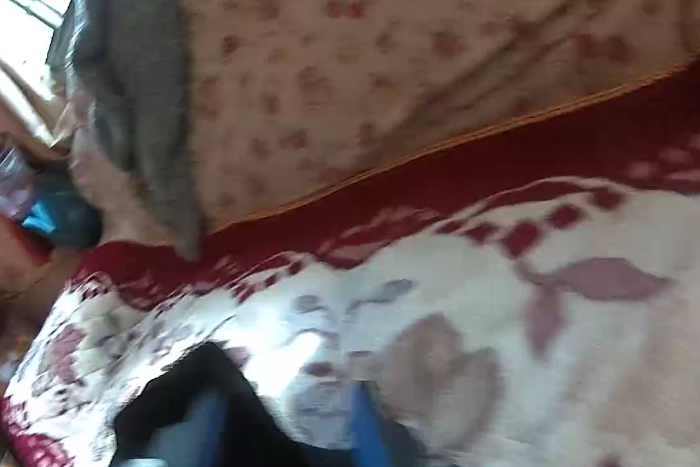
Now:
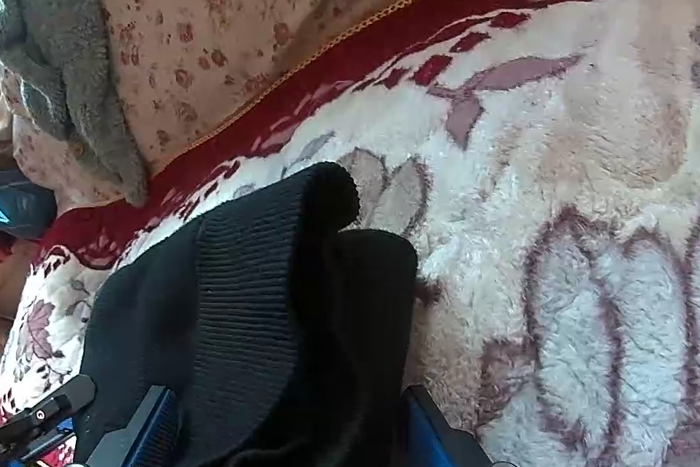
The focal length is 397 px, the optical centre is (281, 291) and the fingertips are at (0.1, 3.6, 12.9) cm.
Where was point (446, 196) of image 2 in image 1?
[511, 412]
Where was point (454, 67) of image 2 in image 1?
[546, 246]
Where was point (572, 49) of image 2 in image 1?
[665, 267]
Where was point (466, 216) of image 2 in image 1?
[524, 440]
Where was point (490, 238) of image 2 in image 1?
out of view
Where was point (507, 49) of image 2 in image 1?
[601, 241]
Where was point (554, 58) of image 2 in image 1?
[645, 272]
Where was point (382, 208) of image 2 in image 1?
[448, 396]
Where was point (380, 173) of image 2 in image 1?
[452, 353]
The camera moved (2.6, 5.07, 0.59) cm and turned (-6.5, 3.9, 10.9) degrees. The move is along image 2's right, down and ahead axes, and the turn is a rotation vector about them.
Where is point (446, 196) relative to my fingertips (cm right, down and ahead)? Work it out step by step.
In image 1: (511, 412)
Lens distortion: too large to triangulate
Depth by eye ≈ 13.7 cm
Right of the camera ≈ 6.2 cm
Down from the camera ≈ -3.6 cm
Offset = (right, down, depth) − fingertips = (6.2, -3.6, 13.7) − (0.1, 3.6, 12.9) = (6.1, -7.2, 0.8) cm
Between the fingers? no
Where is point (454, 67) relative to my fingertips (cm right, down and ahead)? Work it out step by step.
In image 1: (546, 246)
Lens distortion: too large to triangulate
Depth by eye ≈ 17.2 cm
Right of the camera ≈ 9.2 cm
Down from the camera ≈ -11.9 cm
Offset = (right, down, depth) − fingertips = (9.2, -11.9, 17.2) − (0.1, 3.6, 12.9) = (9.1, -15.5, 4.3) cm
Between the fingers? no
